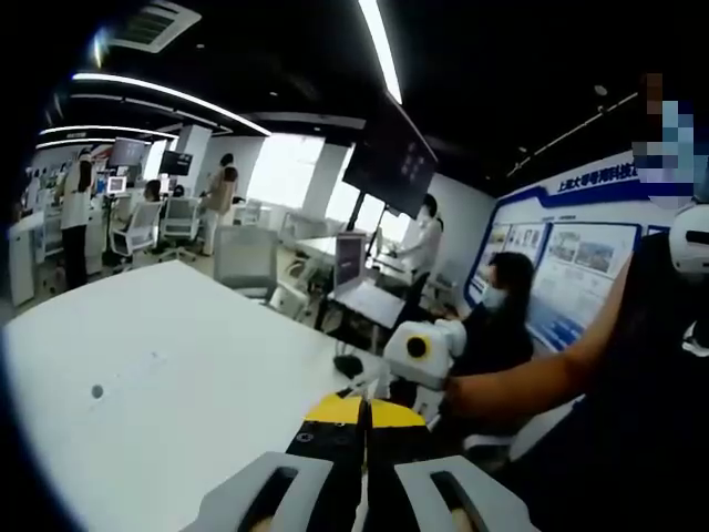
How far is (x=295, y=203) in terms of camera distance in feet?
14.336

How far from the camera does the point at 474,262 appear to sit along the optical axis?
12.519ft

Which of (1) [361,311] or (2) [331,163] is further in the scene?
(2) [331,163]

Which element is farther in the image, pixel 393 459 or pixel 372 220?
pixel 372 220

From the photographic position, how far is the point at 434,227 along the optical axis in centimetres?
228.6

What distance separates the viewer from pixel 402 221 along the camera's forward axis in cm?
397.2

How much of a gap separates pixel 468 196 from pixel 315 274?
10.363ft

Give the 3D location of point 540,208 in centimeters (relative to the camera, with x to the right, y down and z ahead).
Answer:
(190.4, -87.2, 194.7)

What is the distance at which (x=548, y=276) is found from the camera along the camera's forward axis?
152.8cm

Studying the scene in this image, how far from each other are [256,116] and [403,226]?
11.825 ft

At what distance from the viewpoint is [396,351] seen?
0.879ft

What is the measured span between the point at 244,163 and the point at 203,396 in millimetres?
5548

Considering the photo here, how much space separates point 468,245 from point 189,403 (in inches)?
167.51

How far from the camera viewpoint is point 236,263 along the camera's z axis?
124.7cm

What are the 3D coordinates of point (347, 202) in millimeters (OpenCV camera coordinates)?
(-367, -1629, 4230)

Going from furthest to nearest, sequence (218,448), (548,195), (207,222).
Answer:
(207,222) → (548,195) → (218,448)

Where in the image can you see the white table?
(144,377)

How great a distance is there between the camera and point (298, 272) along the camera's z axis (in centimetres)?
226.6
